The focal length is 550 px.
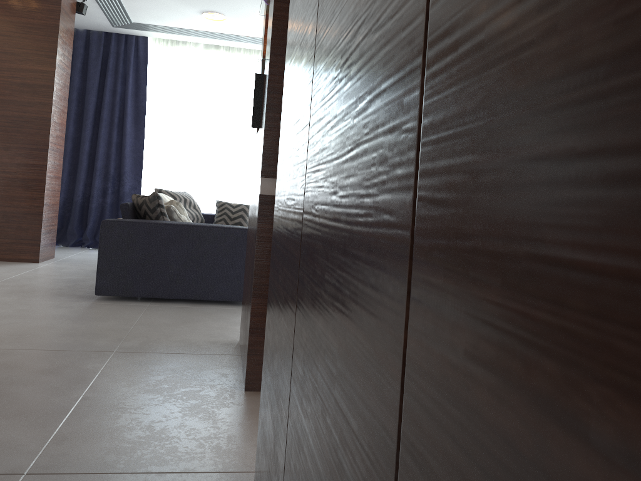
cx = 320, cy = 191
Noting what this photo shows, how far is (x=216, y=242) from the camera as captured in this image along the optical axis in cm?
352

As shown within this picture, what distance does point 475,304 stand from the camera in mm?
256

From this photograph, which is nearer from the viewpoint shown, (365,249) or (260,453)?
(365,249)

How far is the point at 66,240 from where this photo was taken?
6.43 m

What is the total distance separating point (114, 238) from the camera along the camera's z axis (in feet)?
11.2

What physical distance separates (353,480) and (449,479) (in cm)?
20

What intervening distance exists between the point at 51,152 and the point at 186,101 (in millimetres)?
2086

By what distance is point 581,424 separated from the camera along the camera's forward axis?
177mm

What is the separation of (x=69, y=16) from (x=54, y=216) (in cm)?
189

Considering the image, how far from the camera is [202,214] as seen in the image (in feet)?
20.2

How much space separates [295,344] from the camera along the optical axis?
0.82m

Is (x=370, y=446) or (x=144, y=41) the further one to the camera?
(x=144, y=41)

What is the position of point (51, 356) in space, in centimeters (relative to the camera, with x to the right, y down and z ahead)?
(-107, 66, 220)

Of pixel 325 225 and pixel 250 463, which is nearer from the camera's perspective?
pixel 325 225

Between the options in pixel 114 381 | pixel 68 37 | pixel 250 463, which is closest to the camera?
pixel 250 463

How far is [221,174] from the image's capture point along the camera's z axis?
22.5 feet

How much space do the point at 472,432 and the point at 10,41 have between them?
5.58m

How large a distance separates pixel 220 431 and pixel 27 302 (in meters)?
2.11

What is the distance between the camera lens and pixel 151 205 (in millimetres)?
3605

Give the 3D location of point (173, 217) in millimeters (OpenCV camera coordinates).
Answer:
(-1014, 179, 3821)

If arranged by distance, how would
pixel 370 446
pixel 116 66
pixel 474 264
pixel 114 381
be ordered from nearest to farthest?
1. pixel 474 264
2. pixel 370 446
3. pixel 114 381
4. pixel 116 66

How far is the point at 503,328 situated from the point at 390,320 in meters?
0.15

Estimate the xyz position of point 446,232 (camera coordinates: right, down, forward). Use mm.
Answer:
(67, 22, 296)
